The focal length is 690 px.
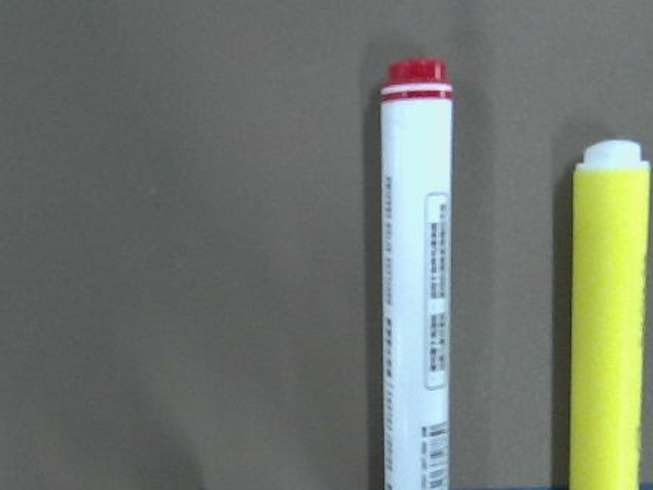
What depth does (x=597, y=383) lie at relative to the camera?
0.16 m

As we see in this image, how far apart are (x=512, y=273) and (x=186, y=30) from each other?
97 millimetres

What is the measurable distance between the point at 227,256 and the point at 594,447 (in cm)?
9.9

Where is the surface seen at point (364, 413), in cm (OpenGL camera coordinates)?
(1.0, -4.3, -17.4)

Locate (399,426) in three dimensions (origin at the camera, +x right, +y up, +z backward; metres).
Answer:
(0.017, -0.043, -0.161)

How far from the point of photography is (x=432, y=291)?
0.16 m

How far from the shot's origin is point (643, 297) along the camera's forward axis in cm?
15.9

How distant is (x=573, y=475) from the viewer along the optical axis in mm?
169

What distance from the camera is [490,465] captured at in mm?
175

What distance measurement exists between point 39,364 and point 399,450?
9.4 centimetres

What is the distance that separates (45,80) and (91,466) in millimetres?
99

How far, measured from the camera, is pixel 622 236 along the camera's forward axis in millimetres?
155

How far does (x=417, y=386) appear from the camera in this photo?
0.519 ft

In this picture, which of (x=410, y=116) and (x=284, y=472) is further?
(x=284, y=472)

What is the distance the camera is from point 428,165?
0.504ft

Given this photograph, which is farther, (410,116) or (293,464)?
(293,464)

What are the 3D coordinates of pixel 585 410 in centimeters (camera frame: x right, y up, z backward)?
(6.1, -3.9, -16.4)

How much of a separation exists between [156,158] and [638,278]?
11.5 centimetres

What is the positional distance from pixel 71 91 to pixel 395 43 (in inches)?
3.07

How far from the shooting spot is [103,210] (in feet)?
0.55
